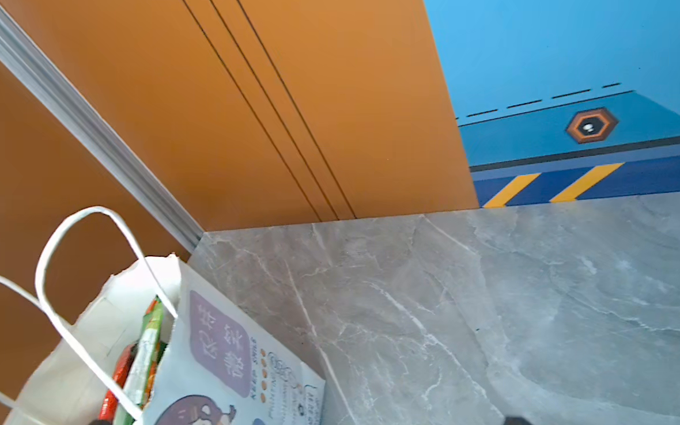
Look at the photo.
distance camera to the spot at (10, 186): 58.2 cm
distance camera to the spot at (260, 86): 54.3 cm
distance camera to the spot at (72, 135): 67.2 cm
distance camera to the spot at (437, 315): 50.6 cm
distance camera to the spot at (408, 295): 54.3 cm
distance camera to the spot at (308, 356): 54.4 cm
